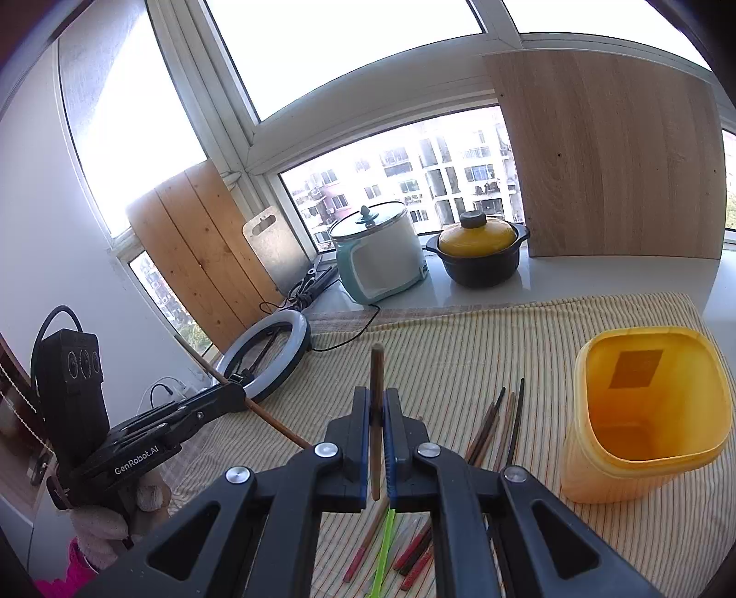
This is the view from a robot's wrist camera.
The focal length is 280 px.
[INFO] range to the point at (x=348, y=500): 6.5cm
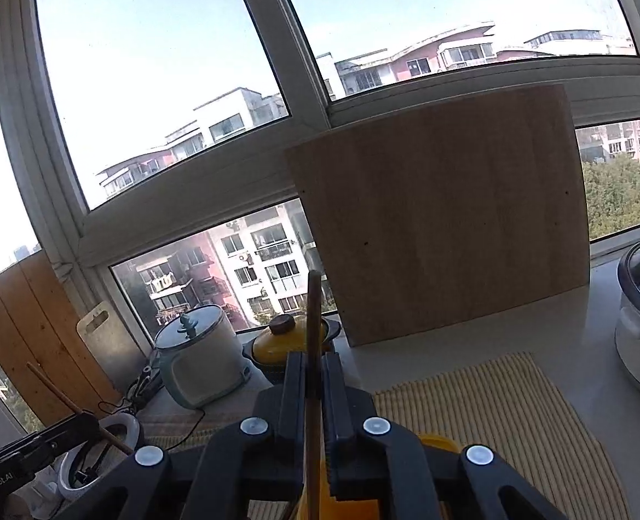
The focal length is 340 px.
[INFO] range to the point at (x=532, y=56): 51.3cm
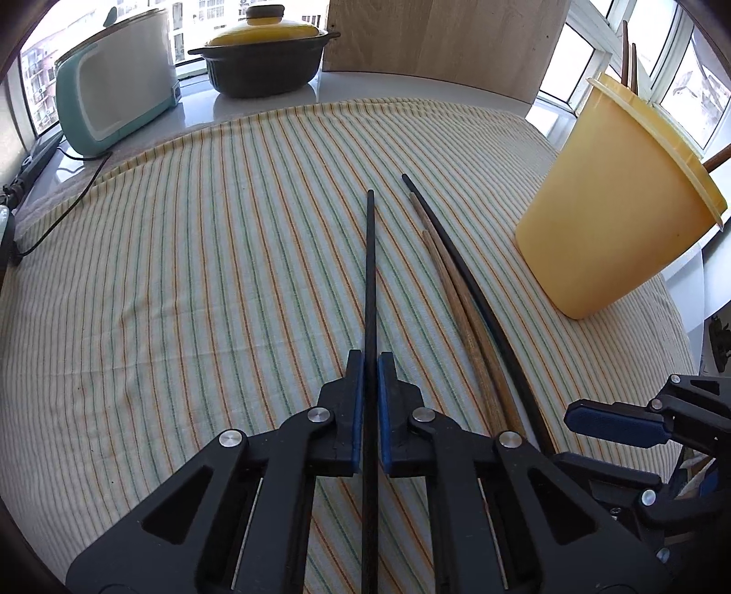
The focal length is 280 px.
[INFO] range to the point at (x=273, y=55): 21.7cm
